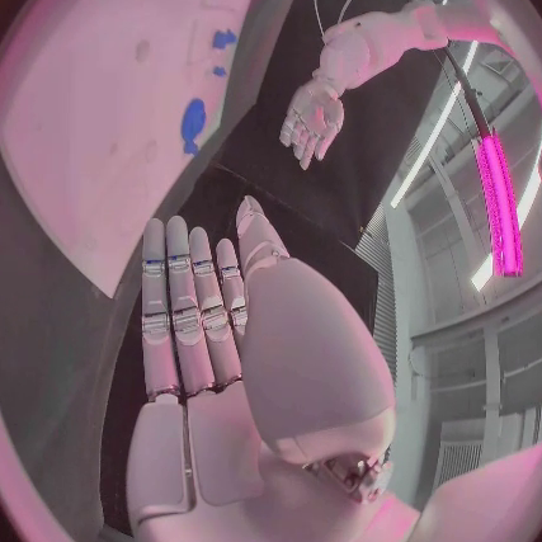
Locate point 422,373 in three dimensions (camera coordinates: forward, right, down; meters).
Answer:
(1.255, 1.590, 0.866)

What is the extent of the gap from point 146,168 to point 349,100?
3.250ft

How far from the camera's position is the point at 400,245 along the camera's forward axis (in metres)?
1.704

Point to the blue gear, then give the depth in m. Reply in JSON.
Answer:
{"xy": [193, 119], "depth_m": 0.222}

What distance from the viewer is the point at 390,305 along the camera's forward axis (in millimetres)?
1296

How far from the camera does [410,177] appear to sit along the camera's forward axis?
1498 mm

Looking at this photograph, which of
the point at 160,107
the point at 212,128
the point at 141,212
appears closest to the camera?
the point at 160,107

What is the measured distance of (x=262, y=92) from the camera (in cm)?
62.4

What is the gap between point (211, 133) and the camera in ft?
1.186

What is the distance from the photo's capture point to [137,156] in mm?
151

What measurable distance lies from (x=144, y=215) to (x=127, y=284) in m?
0.100

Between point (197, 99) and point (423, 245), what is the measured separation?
302.2 centimetres

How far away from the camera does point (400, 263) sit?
1.598m

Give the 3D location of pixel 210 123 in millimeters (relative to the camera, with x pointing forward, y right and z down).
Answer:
(322, -139, -267)

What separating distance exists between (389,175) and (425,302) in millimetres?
1568

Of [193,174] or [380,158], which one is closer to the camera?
[193,174]

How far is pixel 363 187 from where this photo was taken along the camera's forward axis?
1.037m

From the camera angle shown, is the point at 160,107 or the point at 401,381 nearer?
the point at 160,107
